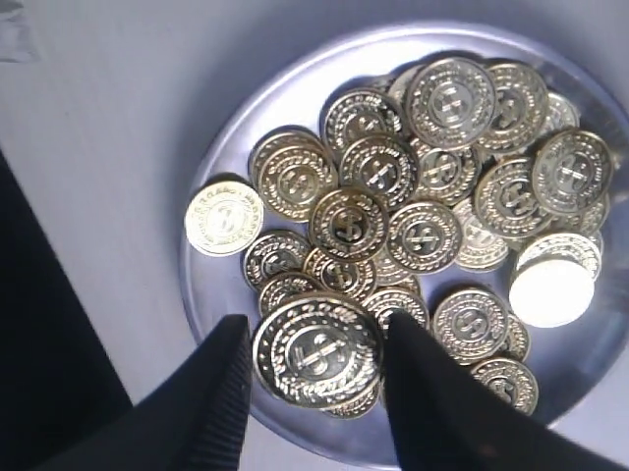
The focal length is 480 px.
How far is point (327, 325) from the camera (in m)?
0.11
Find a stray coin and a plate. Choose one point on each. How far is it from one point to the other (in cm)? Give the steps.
Stray coin: at (223, 215), depth ≈ 20.3 cm
Plate: at (266, 97), depth ≈ 18.6 cm
Offset across the image ≈ 4.9 cm
Depth offset = 20.3 − 18.6 = 1.7 cm
Straight-line distance = √(offset across the image² + depth offset²) = √(4.9² + 1.7²) = 5.2 cm
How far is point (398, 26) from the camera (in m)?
0.17
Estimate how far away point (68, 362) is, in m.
0.24
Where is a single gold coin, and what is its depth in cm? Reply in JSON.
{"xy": [316, 357], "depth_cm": 11.5}
